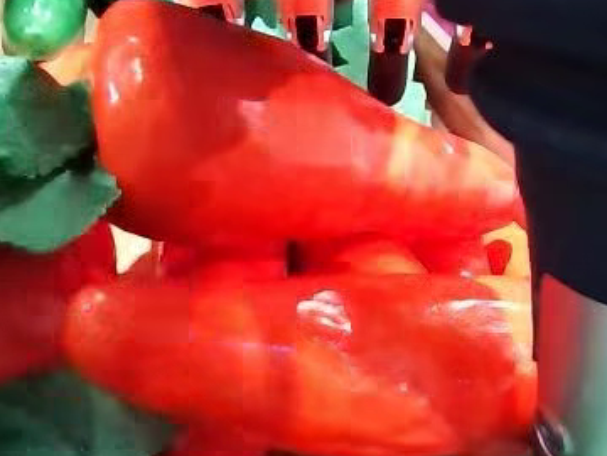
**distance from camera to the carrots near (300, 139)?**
About 9.4 cm.

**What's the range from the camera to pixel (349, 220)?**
About 10.3 cm.

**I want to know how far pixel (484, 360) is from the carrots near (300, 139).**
About 5.4 cm.

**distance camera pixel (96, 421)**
About 10.0 cm.

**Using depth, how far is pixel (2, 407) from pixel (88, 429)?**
About 1.6 cm.

